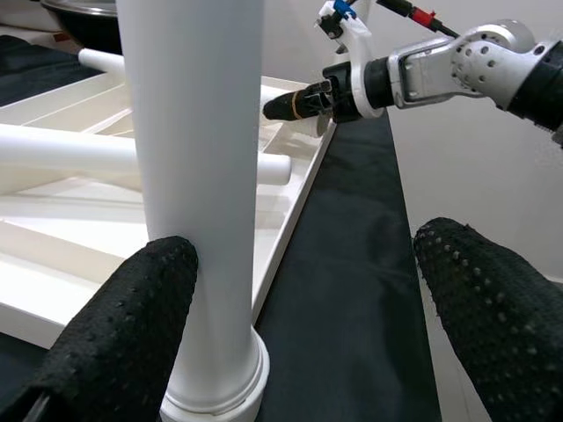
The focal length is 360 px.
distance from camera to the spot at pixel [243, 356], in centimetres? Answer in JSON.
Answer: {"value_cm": 15.7}
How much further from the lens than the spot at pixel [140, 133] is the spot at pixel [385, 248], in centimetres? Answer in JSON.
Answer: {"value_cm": 22.4}
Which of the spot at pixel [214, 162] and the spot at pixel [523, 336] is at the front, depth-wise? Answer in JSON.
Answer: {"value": "spot at pixel [523, 336]"}
